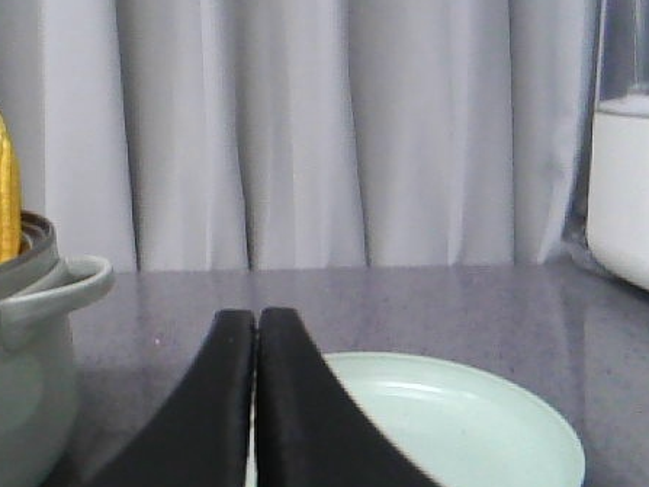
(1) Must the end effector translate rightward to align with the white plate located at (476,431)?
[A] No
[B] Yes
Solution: [B] Yes
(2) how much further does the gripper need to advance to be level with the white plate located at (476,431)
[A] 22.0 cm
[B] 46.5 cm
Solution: [A] 22.0 cm
